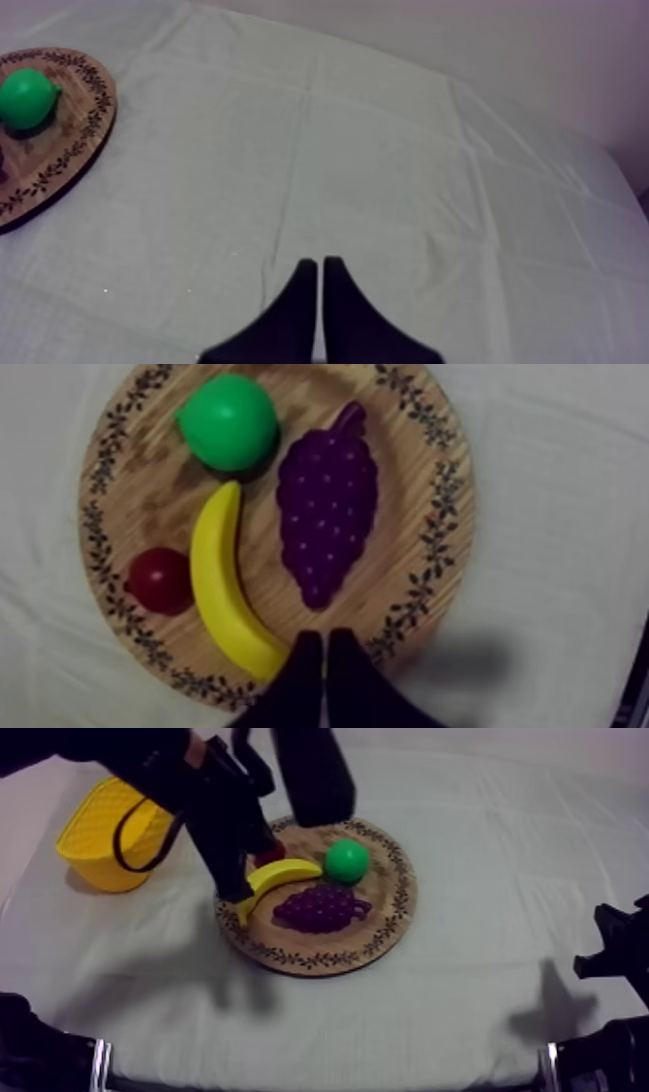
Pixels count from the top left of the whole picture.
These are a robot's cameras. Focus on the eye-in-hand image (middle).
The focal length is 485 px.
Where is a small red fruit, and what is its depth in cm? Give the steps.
Pixel: (159, 580)
Edge pixels: (159, 547), (159, 614)
Apparent span = 614 - 547 = 67 px
Physical span ≈ 5.0 cm
Distance from the camera = focal length * physical span / apparent span = 485 * 5.0 / 67 = 36.2 cm
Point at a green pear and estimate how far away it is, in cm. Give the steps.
Pixel: (226, 423)
Edge pixels: (197, 458), (264, 390)
Apparent span = sqrt((264 - 197)^2 + (458 - 390)^2) = 95 px
Physical span ≈ 6.5 cm
Distance from the camera = focal length * physical span / apparent span = 485 * 6.5 / 95 = 33.2 cm
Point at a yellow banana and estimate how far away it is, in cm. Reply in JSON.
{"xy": [220, 585], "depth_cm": 33.3}
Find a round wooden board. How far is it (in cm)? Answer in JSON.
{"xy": [404, 421], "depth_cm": 33.6}
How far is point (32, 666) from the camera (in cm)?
42.0
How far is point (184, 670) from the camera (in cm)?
37.2
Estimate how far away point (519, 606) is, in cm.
32.5
